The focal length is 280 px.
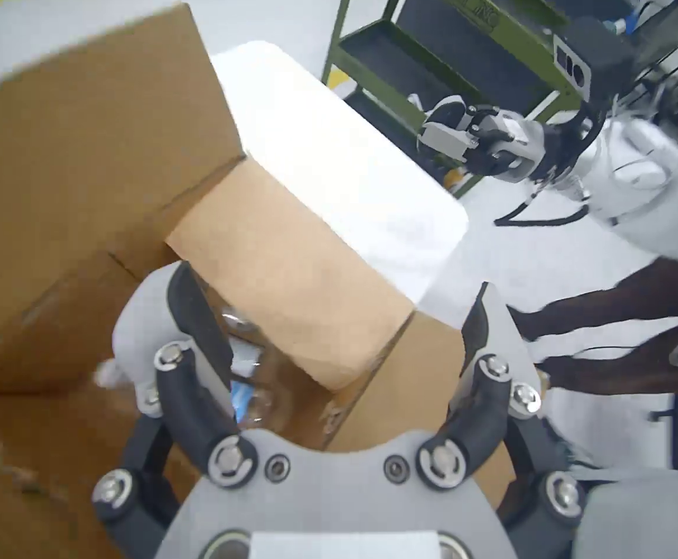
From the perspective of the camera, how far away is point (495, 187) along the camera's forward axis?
159.5cm

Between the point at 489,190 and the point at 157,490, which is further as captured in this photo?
the point at 489,190

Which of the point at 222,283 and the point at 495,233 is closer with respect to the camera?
the point at 222,283

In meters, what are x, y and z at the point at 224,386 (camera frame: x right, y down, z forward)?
(-0.035, 0.033, 0.086)

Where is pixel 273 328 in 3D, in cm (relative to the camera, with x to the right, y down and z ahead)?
(-5.6, 4.2, 24.1)

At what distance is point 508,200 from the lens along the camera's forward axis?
1593mm

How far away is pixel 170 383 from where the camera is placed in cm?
7.1

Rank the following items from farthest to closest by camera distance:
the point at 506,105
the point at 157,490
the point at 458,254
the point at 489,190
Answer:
the point at 489,190 → the point at 458,254 → the point at 506,105 → the point at 157,490

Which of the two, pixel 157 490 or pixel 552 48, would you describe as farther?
pixel 552 48

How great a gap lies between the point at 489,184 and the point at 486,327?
5.887 feet

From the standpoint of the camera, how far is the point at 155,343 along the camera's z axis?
3.16 inches

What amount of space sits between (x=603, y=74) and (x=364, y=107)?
1218 mm

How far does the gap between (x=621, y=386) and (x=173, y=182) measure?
4.097ft

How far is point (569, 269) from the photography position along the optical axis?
152.2cm

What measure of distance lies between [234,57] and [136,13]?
4.642ft

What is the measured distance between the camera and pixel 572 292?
57.69 inches

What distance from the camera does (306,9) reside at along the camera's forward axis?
1.633 m

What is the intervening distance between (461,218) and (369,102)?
0.954 metres

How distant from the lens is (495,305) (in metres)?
0.105

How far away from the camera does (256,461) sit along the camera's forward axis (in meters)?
0.058

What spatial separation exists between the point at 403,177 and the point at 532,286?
1246 mm

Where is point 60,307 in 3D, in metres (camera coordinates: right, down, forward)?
(-0.225, 0.023, 0.213)

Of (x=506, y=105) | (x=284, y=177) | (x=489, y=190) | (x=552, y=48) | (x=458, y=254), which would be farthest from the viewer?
(x=489, y=190)
